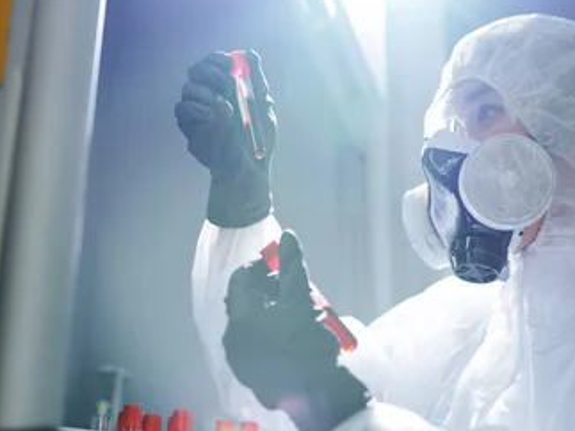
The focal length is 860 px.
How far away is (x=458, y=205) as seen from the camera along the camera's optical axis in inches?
42.1

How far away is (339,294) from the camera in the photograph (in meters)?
1.63

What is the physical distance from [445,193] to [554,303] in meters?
0.21

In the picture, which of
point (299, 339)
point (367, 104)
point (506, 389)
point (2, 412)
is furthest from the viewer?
point (367, 104)

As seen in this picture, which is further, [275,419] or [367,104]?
[367,104]

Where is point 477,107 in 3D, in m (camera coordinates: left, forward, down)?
(-0.27, 1.19, -0.15)

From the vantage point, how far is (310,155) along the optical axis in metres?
1.60

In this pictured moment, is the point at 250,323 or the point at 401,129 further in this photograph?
the point at 401,129

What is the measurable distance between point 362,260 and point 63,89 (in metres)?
1.23

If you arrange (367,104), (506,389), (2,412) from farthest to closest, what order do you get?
(367,104)
(506,389)
(2,412)

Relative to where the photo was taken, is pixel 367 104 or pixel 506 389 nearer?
pixel 506 389

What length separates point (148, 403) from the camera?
1424 mm

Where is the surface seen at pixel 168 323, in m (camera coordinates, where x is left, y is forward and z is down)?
(0.20, 1.44, 0.18)

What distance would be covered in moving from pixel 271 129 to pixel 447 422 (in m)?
0.46

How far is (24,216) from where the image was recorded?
22.8 inches

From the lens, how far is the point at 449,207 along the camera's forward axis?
1085 mm

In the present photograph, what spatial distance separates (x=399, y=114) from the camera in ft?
6.38

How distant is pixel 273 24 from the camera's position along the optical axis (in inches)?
55.4

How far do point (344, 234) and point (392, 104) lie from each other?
14.9 inches

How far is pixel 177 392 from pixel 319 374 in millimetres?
591

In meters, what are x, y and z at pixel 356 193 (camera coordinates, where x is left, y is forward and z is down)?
(-0.15, 1.81, -0.05)

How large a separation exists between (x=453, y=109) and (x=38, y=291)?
2.59 feet

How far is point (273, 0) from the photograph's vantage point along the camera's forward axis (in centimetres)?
135
